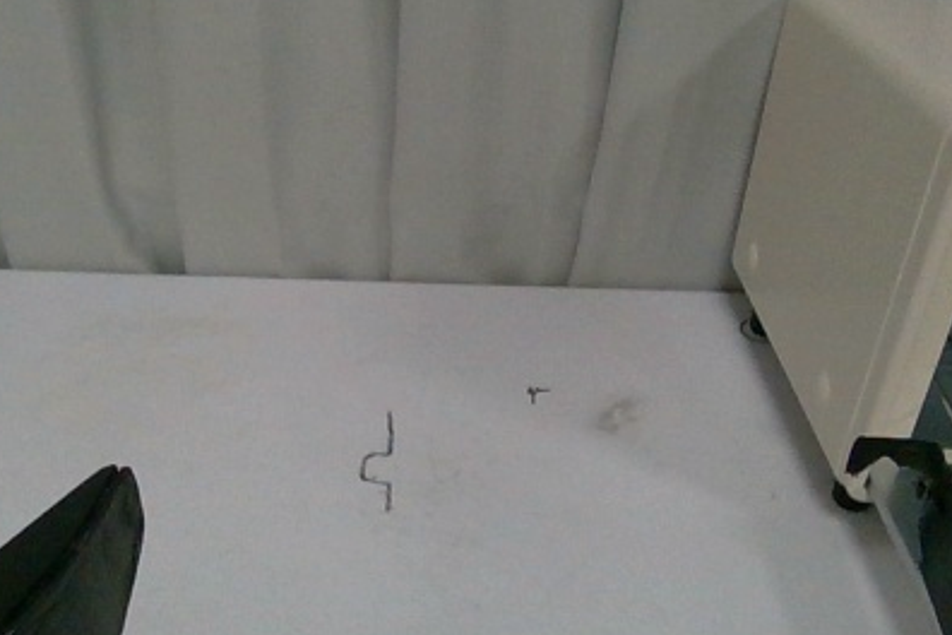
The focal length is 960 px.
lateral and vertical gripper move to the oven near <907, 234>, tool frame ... 18 centimetres right and 10 centimetres down
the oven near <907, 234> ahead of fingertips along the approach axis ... 25 centimetres
